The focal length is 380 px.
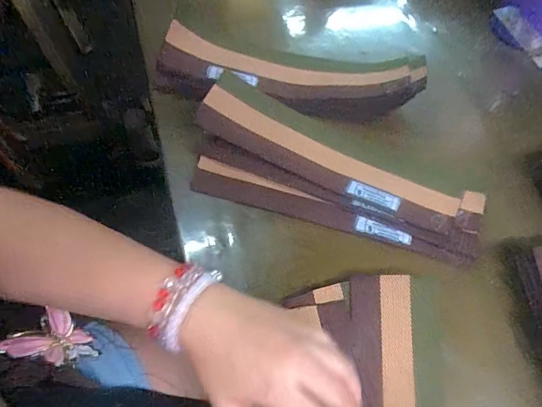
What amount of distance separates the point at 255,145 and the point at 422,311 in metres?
0.245

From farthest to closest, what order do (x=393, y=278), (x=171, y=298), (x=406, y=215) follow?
(x=406, y=215)
(x=393, y=278)
(x=171, y=298)

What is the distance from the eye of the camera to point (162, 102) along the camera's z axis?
1.575 ft

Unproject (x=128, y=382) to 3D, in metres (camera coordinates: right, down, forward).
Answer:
(-0.149, 0.188, 0.397)

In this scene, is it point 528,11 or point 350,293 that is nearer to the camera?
point 350,293

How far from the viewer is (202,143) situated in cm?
43.1

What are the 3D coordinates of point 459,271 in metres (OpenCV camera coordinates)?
(0.183, 0.067, 0.355)

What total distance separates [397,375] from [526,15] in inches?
19.08

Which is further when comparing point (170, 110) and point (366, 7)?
point (366, 7)

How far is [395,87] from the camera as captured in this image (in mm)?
437

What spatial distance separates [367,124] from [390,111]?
0.101ft

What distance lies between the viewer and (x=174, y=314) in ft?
0.841

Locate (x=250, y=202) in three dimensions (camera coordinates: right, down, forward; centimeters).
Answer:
(-2.1, 0.1, 40.4)

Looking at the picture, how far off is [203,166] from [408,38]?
0.634 metres

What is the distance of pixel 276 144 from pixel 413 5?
559 mm

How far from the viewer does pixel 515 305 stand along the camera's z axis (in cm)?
32.5

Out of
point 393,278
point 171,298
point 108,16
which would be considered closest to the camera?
point 171,298

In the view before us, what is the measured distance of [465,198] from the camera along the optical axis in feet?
1.276

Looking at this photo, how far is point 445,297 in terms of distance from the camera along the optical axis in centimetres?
35.4

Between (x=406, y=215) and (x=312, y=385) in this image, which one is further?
(x=406, y=215)

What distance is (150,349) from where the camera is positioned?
1.389 feet

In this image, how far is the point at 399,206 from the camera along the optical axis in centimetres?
38.7

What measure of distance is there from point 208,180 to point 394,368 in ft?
0.852
